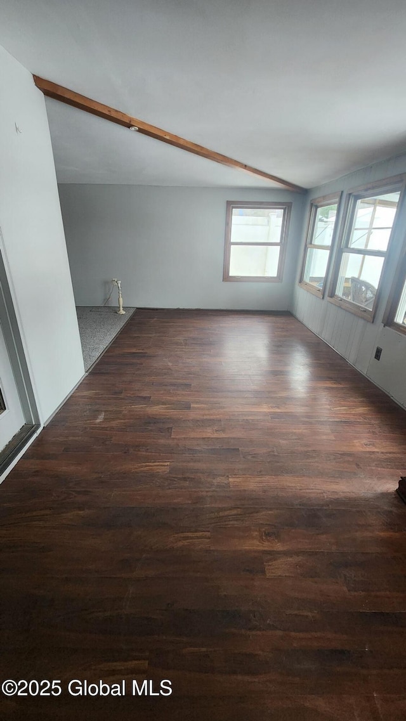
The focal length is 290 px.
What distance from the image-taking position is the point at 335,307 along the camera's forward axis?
4.02m

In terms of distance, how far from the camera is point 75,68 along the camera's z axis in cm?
183

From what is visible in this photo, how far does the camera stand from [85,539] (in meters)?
1.45

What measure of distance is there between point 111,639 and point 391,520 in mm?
1477

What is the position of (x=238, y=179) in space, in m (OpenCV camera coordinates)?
(0.56, -2.84, 4.55)

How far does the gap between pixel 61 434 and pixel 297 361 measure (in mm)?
2692

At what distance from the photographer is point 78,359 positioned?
291 centimetres

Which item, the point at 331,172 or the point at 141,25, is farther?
the point at 331,172

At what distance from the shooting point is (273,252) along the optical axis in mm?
5578

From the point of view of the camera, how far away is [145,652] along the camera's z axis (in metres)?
1.06

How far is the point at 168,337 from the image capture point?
428 centimetres

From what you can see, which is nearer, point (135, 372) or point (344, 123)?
point (344, 123)

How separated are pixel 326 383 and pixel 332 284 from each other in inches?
69.1

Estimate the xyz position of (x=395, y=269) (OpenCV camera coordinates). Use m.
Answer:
(1.86, -0.88, 2.80)

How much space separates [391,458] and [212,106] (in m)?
2.87

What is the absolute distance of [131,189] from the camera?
203 inches

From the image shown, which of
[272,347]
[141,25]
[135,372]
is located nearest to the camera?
[141,25]

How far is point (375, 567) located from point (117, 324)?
14.5 feet

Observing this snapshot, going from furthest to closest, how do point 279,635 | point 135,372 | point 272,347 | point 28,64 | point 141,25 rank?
point 272,347
point 135,372
point 28,64
point 141,25
point 279,635

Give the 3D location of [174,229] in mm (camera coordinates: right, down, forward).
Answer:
(-522, -2418, 5371)

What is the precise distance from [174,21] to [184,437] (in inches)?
90.9

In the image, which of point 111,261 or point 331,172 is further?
point 111,261

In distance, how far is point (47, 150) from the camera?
2.18 meters
